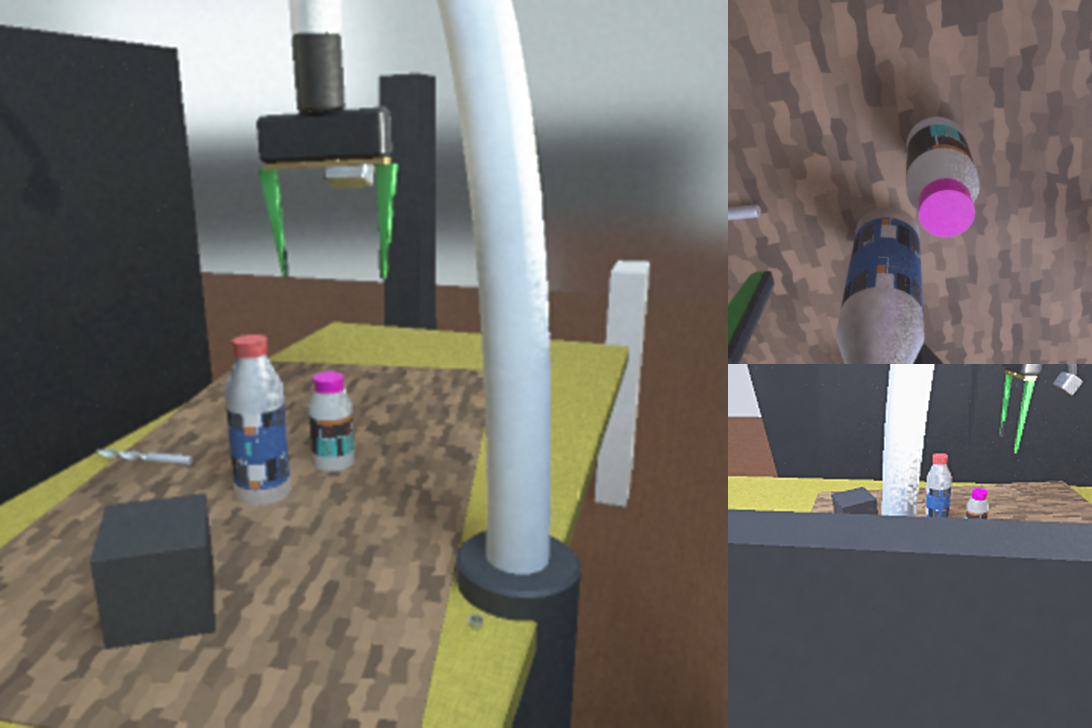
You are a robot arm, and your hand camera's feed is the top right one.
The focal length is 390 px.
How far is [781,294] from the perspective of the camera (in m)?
0.361

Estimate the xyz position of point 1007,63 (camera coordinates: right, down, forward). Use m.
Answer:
(0.066, -0.080, 0.262)

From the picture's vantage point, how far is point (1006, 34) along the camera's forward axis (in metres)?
0.253

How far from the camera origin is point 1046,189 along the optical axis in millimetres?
309

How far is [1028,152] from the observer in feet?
0.962

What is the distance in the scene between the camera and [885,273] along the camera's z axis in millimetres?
248

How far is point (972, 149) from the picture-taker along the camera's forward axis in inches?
11.49

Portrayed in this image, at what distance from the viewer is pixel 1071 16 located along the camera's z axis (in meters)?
0.248

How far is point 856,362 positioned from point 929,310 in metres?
0.171

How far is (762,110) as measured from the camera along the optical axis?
27.7 centimetres

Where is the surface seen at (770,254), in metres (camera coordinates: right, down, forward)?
(-0.118, 0.061, 0.338)

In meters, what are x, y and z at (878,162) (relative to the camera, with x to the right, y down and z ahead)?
(-0.023, -0.015, 0.297)

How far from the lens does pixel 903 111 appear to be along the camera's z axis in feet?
0.911
